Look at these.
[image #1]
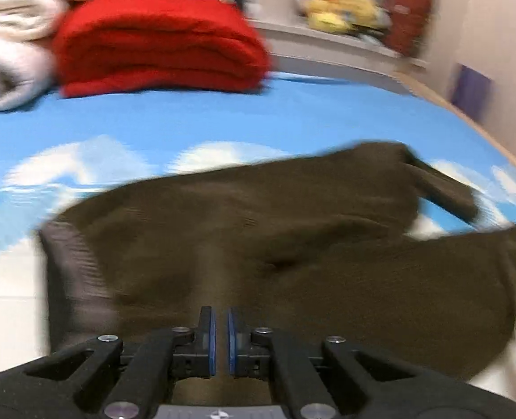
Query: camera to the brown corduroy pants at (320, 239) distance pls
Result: ~16.8 inches.
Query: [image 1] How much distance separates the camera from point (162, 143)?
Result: ~23.9 inches.
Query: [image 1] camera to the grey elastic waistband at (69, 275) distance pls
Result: ~12.6 inches.
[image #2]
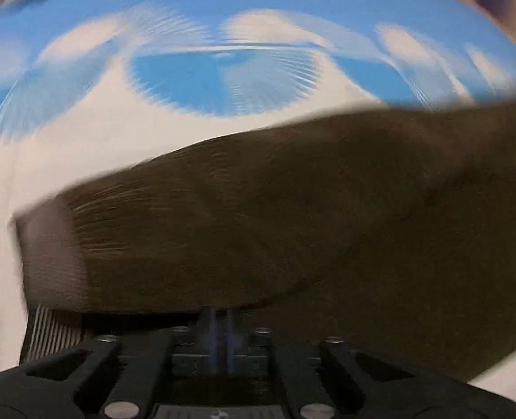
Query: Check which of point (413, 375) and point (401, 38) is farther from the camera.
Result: Point (401, 38).
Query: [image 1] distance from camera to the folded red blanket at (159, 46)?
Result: ~28.2 inches.
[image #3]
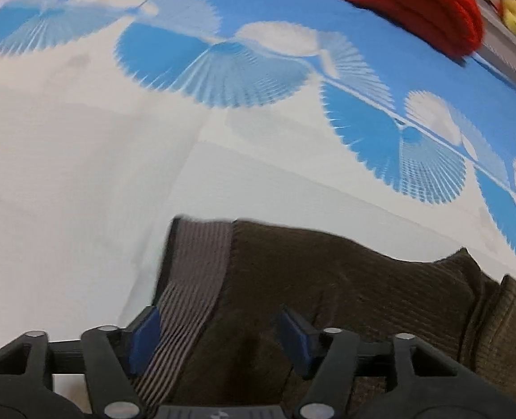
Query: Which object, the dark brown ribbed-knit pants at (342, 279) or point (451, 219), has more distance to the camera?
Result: Point (451, 219).
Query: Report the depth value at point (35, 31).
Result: ~14.1 inches.
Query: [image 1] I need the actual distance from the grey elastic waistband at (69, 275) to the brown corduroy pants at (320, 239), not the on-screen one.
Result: ~12.1 inches.
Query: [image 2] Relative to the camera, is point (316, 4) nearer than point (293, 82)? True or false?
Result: False.
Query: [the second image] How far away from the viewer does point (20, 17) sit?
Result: ~17.8 inches.
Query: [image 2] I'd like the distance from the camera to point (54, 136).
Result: ~11.8 inches.
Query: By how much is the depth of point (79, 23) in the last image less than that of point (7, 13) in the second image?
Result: 2.9 inches.
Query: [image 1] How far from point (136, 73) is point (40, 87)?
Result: ~10.0 inches.
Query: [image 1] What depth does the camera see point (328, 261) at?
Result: ~16.6 inches.
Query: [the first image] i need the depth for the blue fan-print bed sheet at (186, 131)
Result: ~25.9 inches.
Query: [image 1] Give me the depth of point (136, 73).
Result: ~30.0 inches.
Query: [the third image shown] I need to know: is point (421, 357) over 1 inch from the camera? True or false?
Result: True.
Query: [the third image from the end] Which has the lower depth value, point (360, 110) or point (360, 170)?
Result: Point (360, 170).
